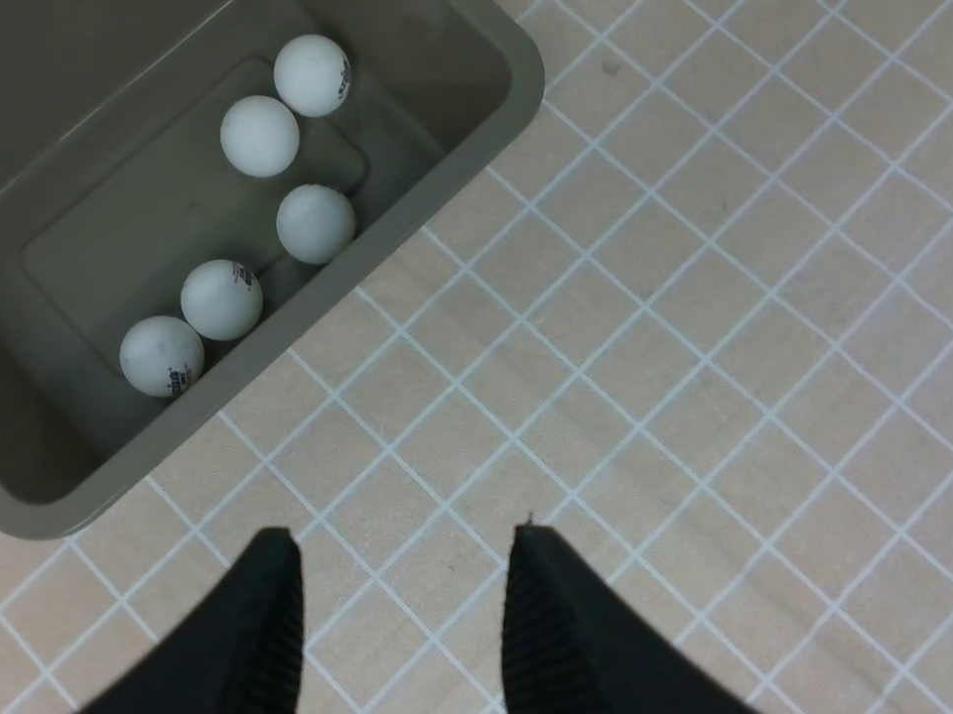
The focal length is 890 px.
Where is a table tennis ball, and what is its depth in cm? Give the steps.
Pixel: (311, 65)
Opposite edges: (284, 46), (341, 103)
Size in the image = sqrt((341 - 284)^2 + (103 - 46)^2) = 81 px
Physical size ≈ 4.0 cm
Distance = focal length * physical size / size in the image = 890 * 4.0 / 81 = 44.0 cm
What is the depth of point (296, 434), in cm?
45.2
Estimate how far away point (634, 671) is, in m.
0.080
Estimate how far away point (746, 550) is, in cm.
42.7
